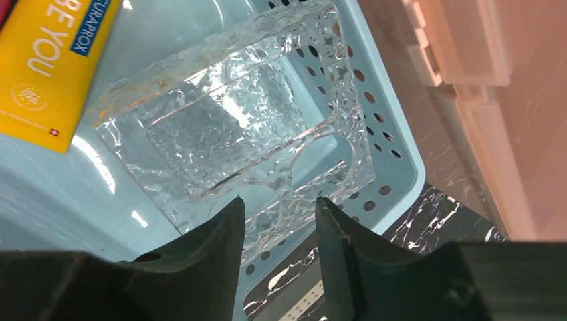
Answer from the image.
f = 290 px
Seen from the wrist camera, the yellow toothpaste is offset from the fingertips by 10.1cm to the left.
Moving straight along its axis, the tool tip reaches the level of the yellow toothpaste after 4.7cm.
